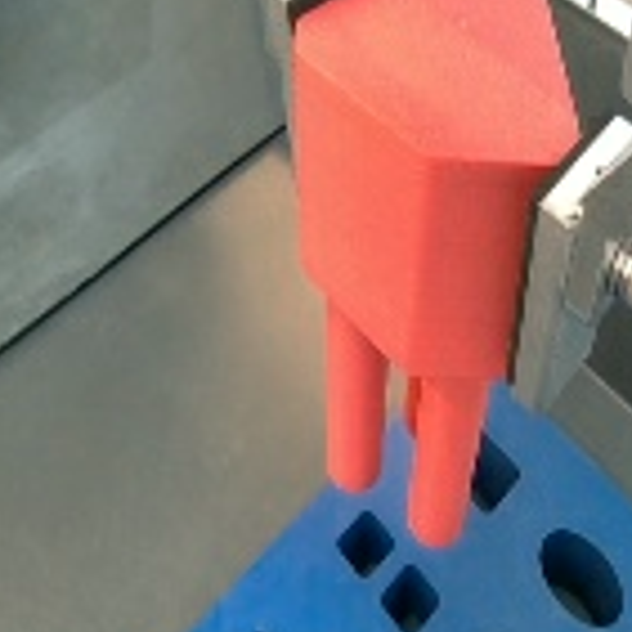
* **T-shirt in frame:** No
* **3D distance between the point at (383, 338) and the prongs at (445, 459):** 0.036m
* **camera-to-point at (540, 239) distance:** 0.109m
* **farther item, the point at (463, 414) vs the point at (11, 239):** The point at (11, 239)
